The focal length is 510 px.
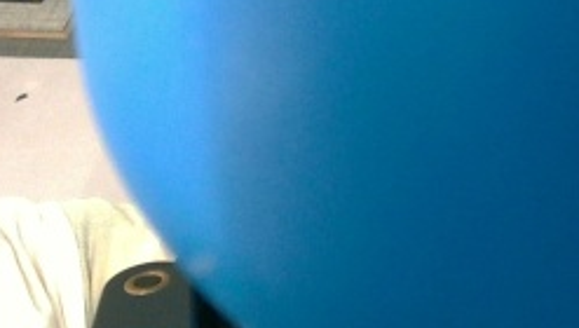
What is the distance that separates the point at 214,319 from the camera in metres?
0.086

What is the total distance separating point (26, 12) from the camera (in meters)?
1.636

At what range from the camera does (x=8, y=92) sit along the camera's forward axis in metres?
1.470

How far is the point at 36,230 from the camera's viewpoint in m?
0.453

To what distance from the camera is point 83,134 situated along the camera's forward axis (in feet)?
4.427

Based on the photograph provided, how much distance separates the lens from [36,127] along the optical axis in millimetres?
1382

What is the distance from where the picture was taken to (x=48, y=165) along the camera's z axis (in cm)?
130.4

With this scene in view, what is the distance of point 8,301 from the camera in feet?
1.283

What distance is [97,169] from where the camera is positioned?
1277 mm
